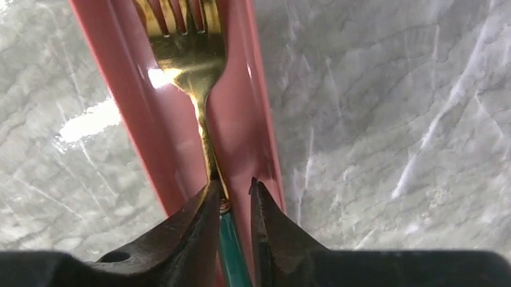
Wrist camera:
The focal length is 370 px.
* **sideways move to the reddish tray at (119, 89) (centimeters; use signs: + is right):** -4
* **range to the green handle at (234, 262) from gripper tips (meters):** 0.04
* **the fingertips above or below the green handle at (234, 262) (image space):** above
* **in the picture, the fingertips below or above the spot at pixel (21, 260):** above
